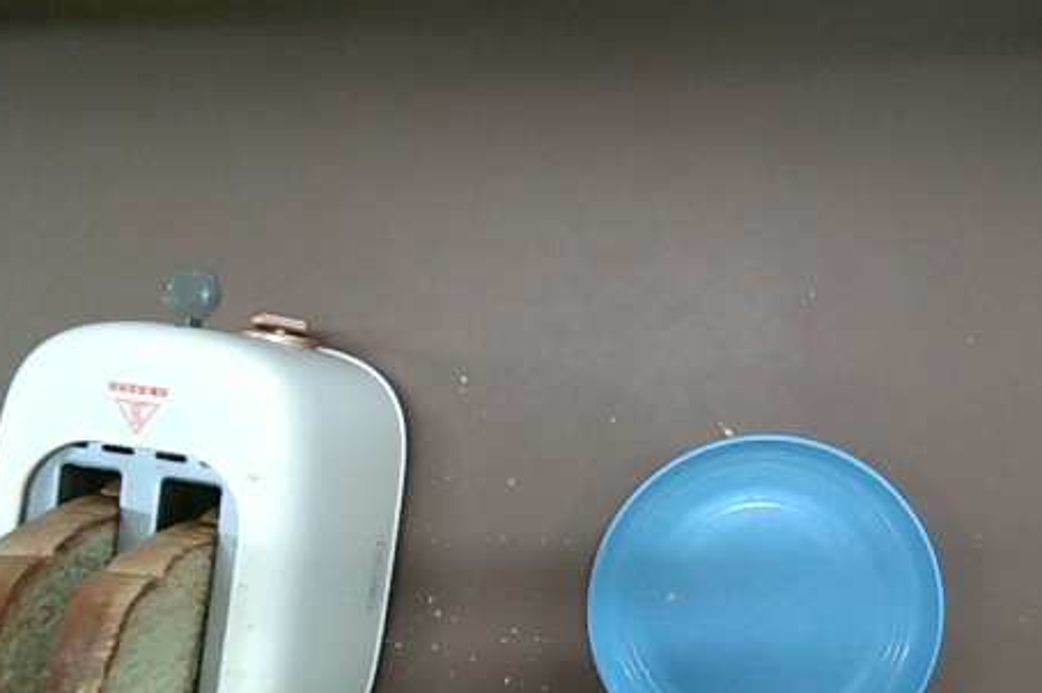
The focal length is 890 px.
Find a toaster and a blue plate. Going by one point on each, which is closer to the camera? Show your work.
Toaster: at (258, 425), depth ≈ 35.6 cm
Blue plate: at (767, 595), depth ≈ 51.4 cm
Comparison: 35.6 < 51.4
Closer: toaster
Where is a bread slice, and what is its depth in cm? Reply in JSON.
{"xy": [3, 602], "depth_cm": 29.5}
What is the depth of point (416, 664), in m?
0.523
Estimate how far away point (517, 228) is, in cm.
51.0
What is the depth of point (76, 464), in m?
0.367
